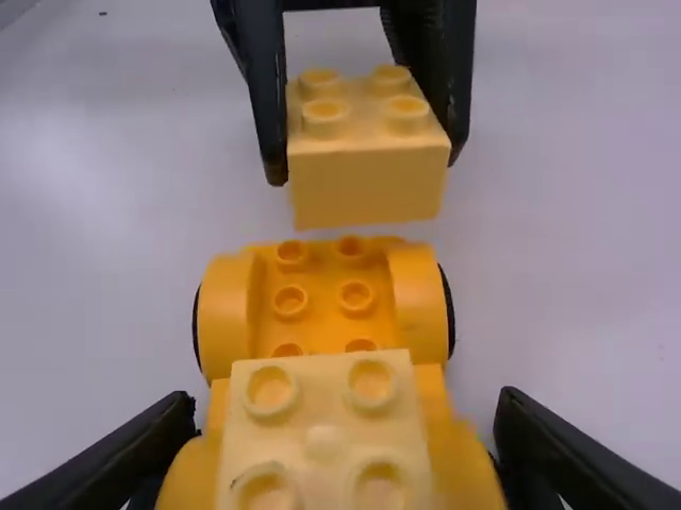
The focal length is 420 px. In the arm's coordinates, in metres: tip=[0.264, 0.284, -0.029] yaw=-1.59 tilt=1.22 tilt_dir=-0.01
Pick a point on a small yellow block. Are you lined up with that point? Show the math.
Small yellow block: at (325, 435)
Spot straight below the gripper: (344, 412)
Gap right in the picture ≈ -0.002 m
Gap up in the picture ≈ -0.016 m
Picture right, in the arm's axes = (cos(yaw), sin(yaw)) = (cos(-1.59), sin(-1.59)) = (-0.019, -1.000)
Picture up, in the arm's axes = (-sin(yaw), cos(yaw)) = (1.000, -0.019)
Move = gap right · picture right + gap up · picture up = -0.002 · (-0.019, -1.000) + (-0.016) · (1.000, -0.019) = (-0.016, 0.002) m
New position = tip + move = (0.264, 0.284) + (-0.016, 0.002) = (0.248, 0.286) m
Length of the move = √((-0.016)² + 0.002²) = 0.016 m
Lined up (within 0.02 m)? 0.016 < 0.02, so yes
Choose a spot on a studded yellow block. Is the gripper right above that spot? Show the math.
Studded yellow block: at (369, 146)
Spot straight below the gripper: (344, 412)
Gap right in the picture ≈ 0.006 m
Gap up in the picture ≈ 0.032 m
Picture right, in the arm's axes = (cos(yaw), sin(yaw)) = (cos(-1.59), sin(-1.59)) = (-0.019, -1.000)
Picture up, in the arm's axes = (-sin(yaw), cos(yaw)) = (1.000, -0.019)
Move = gap right · picture right + gap up · picture up = 0.006 · (-0.019, -1.000) + 0.032 · (1.000, -0.019) = (0.032, -0.007) m
New position = tip + move = (0.264, 0.284) + (0.032, -0.007) = (0.296, 0.277) m
Length of the move = √(0.032² + (-0.007)²) = 0.033 m
Lined up (within 0.02 m)? 0.033 ≥ 0.02, so no
